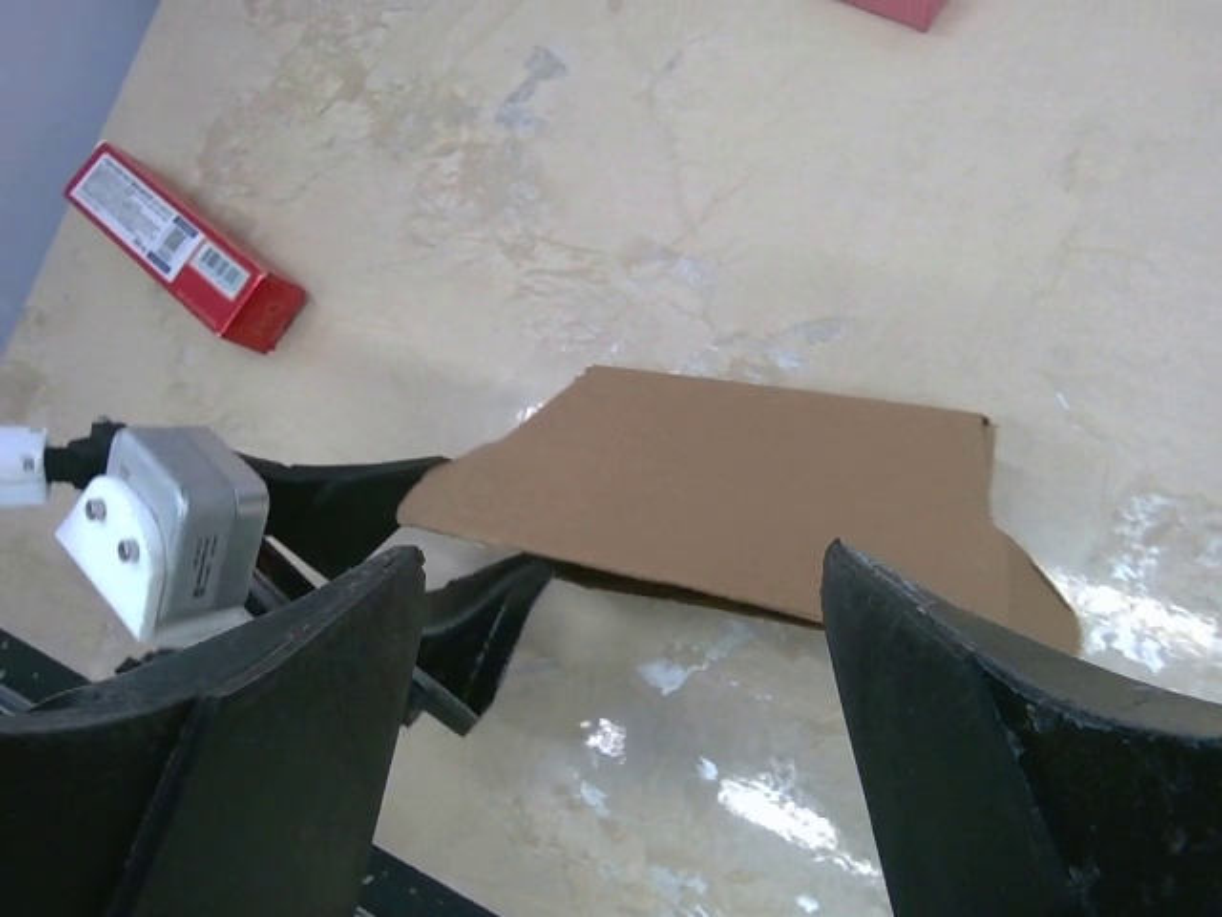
For the box at pixel (231, 291), is its width over 2.7 cm? Return JSON.
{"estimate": true}
